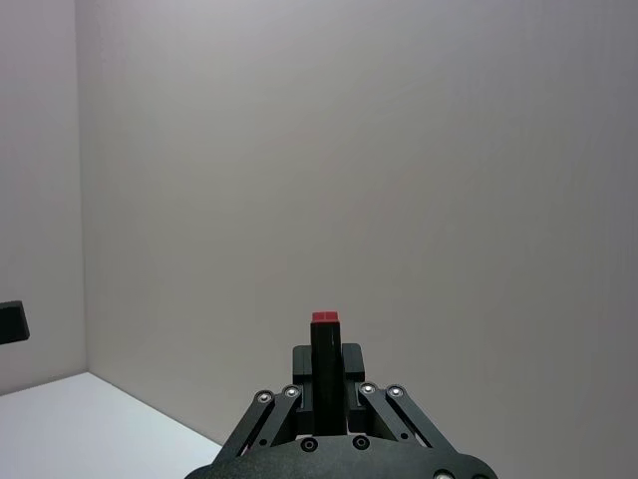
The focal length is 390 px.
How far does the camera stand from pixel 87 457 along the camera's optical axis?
480 mm

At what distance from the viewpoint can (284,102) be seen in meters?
0.392

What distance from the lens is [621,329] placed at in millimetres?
254

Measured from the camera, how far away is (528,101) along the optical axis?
0.884ft

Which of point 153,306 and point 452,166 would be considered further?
point 153,306

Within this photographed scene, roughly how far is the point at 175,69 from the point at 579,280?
1.561 ft

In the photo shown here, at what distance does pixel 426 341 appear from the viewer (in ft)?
1.106

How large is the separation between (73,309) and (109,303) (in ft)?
0.276

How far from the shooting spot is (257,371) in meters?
0.465

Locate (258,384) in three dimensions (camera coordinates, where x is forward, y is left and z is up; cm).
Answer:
(46.6, 7.4, -17.3)

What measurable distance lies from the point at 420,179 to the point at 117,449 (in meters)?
0.494

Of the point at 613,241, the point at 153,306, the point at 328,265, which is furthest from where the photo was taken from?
the point at 153,306

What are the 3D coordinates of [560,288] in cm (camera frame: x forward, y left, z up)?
(27.2, -16.8, -3.4)

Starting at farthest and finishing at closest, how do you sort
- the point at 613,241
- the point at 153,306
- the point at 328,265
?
the point at 153,306 > the point at 328,265 > the point at 613,241

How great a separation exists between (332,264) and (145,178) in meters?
0.323

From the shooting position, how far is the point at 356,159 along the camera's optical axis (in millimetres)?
355

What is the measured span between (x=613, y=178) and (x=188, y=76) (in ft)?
1.430

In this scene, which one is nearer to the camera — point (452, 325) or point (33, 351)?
point (452, 325)

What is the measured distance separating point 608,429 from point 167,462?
45.6 centimetres

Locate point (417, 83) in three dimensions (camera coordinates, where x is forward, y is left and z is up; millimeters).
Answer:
(313, -77, 126)

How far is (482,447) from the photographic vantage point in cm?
31.6

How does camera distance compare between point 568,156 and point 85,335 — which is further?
point 85,335

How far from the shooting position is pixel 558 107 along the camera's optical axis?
0.260 meters
